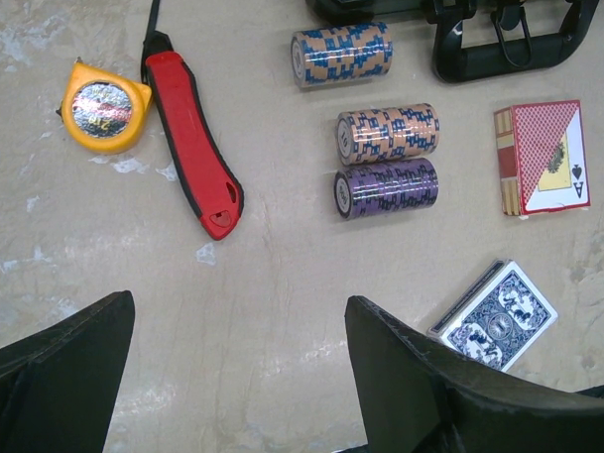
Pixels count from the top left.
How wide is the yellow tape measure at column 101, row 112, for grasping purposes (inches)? 2.2 in
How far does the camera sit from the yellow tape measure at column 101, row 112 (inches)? 11.8 in
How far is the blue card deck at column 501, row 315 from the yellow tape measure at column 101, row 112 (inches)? 13.7 in
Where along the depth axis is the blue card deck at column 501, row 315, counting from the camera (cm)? 34.9 cm
